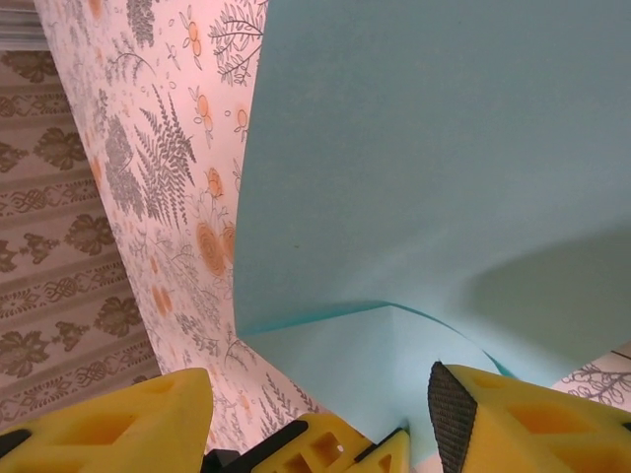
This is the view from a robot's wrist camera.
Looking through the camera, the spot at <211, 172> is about two hundred thirty-one millimetres away.
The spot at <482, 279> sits one hundred two millimetres from the camera.
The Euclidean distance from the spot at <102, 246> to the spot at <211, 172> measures four hundred ninety-six millimetres.
